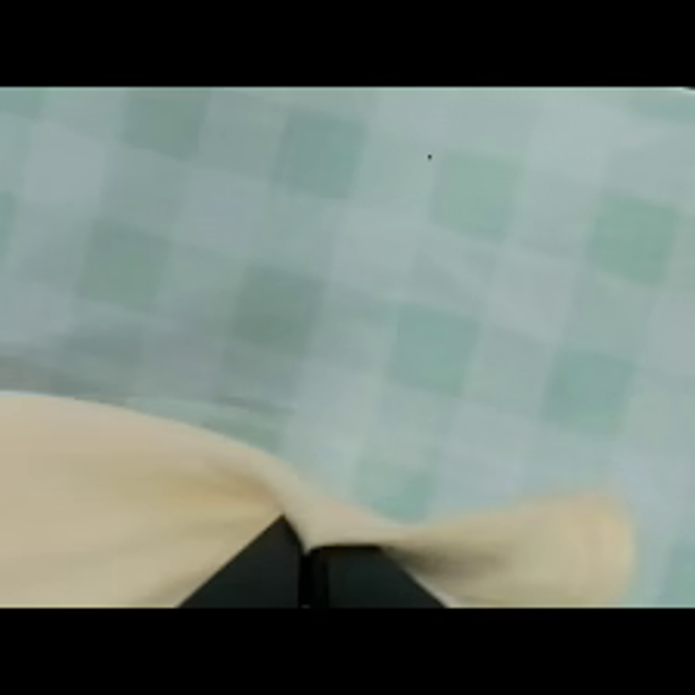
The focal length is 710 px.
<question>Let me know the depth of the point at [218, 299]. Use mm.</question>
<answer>352 millimetres.</answer>
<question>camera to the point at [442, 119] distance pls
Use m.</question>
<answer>0.349 metres.</answer>
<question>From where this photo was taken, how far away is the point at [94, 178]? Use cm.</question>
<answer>35.2 centimetres.</answer>
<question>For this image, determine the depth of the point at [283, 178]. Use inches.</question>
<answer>13.8 inches.</answer>
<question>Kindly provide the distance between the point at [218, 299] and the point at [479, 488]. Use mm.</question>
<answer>159 millimetres.</answer>
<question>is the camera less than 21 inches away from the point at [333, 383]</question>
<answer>Yes.</answer>
